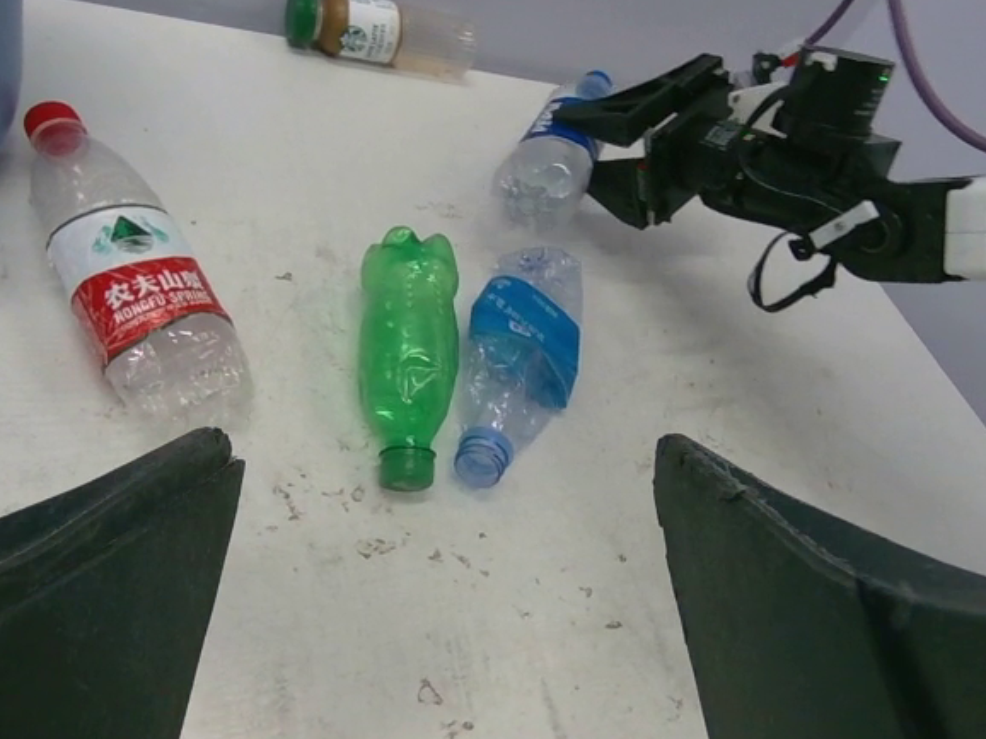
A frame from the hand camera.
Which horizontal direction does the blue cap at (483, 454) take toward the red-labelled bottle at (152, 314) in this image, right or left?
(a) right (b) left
b
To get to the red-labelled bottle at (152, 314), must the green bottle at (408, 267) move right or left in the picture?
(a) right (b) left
b
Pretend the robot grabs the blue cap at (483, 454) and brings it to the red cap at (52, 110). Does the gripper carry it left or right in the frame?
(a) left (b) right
a
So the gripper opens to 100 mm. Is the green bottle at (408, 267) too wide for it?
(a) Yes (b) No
b
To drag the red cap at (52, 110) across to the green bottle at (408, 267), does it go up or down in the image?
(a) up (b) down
b
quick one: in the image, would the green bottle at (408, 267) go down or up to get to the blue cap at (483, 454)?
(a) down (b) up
a
